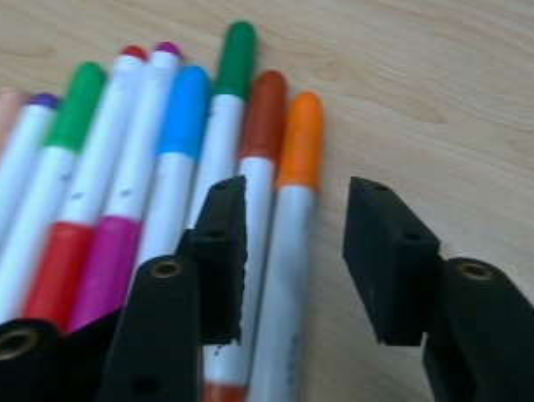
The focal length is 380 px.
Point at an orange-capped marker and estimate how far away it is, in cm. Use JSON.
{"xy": [276, 359], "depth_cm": 12.1}
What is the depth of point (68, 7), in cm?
20.6
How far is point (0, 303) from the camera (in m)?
0.130
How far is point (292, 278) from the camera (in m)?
0.132
